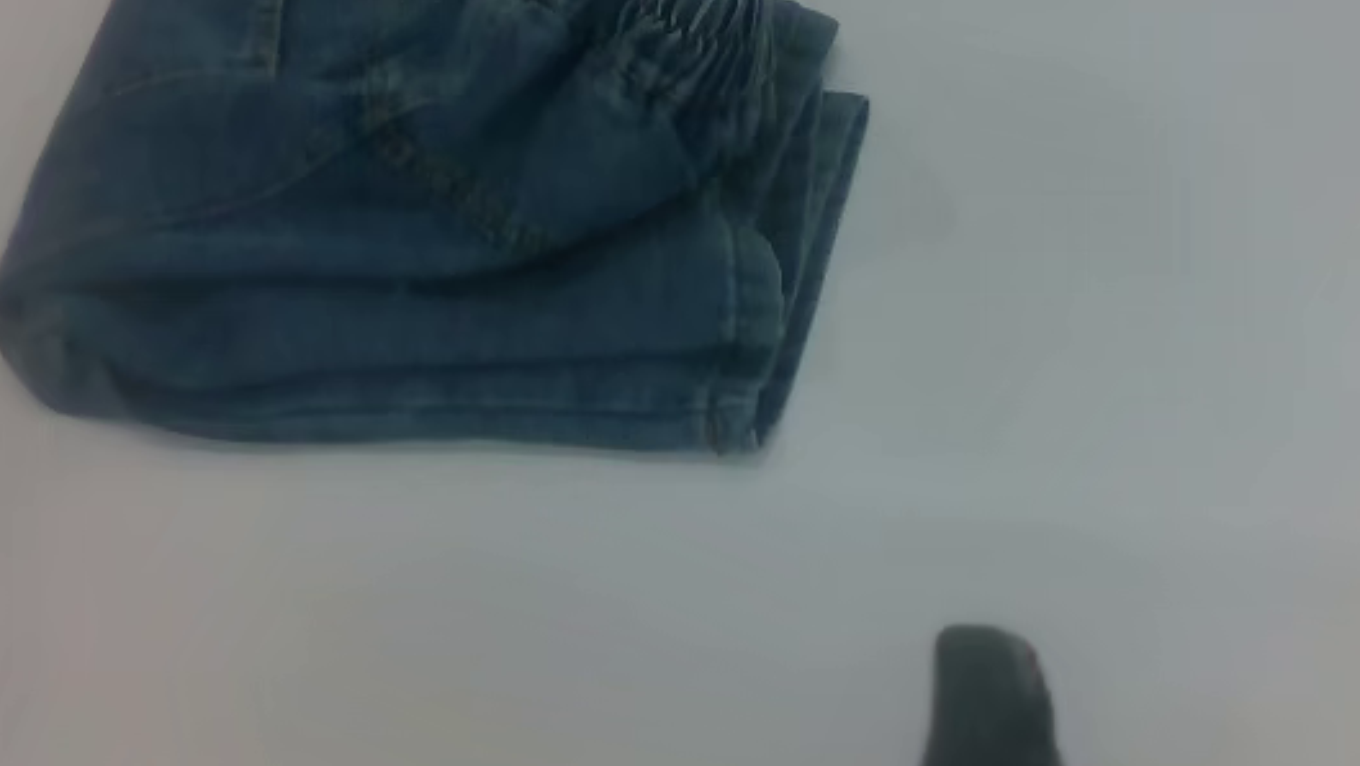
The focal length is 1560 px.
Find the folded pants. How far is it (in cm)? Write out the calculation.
Position in the image: (392, 199)
Edge pixels: (49, 136), (856, 158)
Apparent size = √((856 - 49)² + (158 - 136)²) = 807 px
Physical size ≈ 29.1 cm
Distance = focal length · physical size / apparent size = 1560 · 29.1 / 807 = 56.3 cm
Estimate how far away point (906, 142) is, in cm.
62.8
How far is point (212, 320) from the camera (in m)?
0.515
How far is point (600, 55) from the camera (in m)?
0.507
